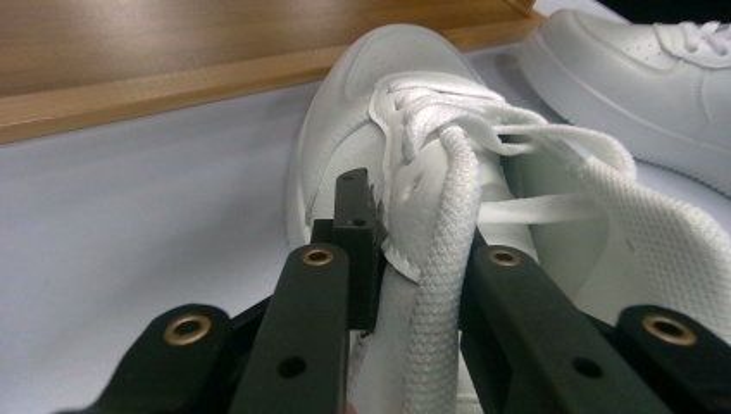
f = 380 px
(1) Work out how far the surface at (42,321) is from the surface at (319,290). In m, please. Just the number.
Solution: 0.128
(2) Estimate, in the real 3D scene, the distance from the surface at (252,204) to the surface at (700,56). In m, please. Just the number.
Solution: 0.278
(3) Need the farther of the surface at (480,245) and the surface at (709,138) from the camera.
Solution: surface at (709,138)
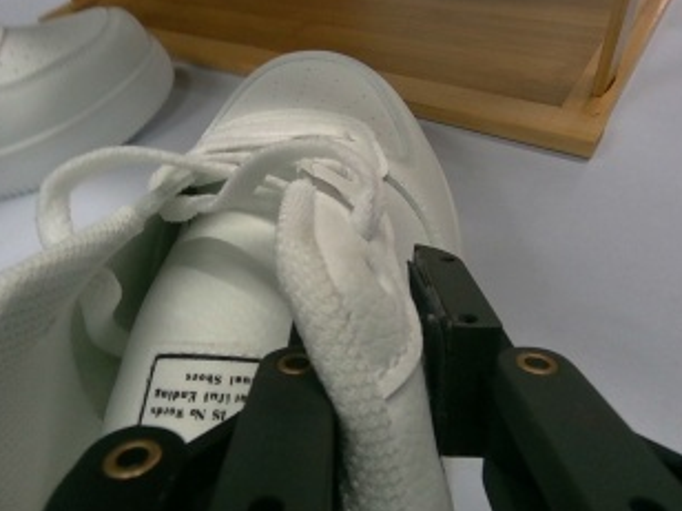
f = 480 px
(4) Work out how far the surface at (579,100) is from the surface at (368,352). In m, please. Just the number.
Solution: 0.211
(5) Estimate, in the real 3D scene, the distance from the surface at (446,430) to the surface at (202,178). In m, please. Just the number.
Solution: 0.091
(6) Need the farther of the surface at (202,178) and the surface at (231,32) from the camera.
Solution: surface at (231,32)
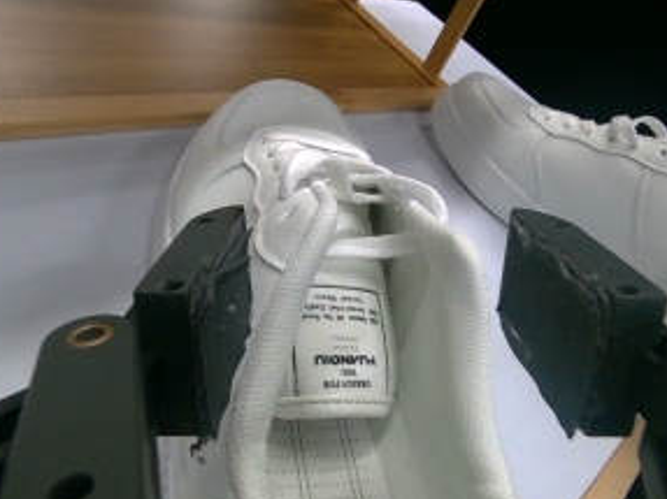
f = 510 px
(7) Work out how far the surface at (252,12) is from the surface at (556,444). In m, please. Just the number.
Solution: 0.402
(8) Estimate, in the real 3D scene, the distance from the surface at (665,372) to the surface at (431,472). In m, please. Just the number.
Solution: 0.102
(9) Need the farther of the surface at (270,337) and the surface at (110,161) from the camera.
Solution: surface at (110,161)
